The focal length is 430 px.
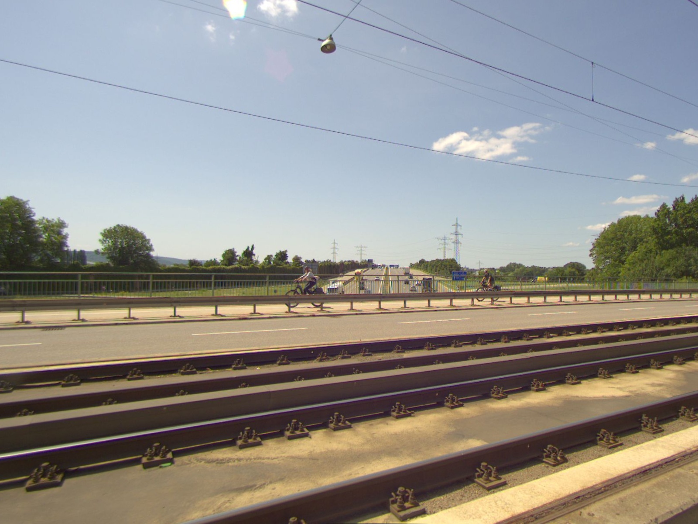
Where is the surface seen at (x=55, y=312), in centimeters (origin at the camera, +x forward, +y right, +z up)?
(1488, -968, -161)

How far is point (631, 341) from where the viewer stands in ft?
25.0

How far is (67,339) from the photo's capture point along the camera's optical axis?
9857mm

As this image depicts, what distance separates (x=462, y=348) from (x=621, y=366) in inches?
93.0

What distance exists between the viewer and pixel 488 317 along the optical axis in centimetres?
1398

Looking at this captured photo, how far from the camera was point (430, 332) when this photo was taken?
377 inches

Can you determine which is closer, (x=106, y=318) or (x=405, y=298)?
(x=106, y=318)

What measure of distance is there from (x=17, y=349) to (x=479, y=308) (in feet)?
47.9

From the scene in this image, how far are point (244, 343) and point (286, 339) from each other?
91 cm

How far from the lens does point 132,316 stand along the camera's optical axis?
46.2 ft

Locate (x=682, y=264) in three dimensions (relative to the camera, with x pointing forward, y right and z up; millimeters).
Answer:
(43972, 35826, -282)

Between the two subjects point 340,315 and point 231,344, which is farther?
point 340,315

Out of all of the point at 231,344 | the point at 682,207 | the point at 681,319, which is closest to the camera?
the point at 231,344

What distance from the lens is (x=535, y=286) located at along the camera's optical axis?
22459mm

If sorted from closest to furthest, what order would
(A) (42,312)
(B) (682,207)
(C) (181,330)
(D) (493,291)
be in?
(C) (181,330) < (A) (42,312) < (D) (493,291) < (B) (682,207)

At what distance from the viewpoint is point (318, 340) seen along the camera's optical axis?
9.48 meters

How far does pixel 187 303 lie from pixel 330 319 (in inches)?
192

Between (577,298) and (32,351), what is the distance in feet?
78.7

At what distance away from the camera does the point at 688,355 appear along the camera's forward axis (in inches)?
283

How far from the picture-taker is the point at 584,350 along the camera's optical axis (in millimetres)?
7048

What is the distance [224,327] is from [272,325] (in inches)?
49.7

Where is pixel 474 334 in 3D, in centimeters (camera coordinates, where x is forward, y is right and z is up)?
(904, 269, -149)

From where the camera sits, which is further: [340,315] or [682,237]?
[682,237]
